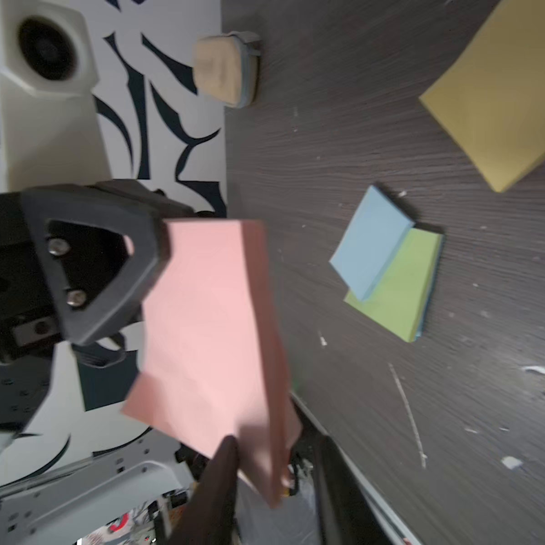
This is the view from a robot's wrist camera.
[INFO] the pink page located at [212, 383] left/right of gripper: left
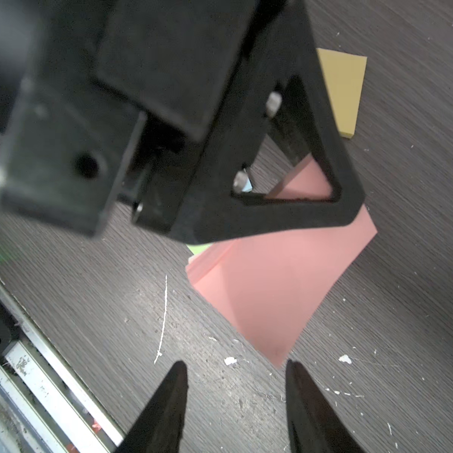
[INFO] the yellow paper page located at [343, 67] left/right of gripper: right
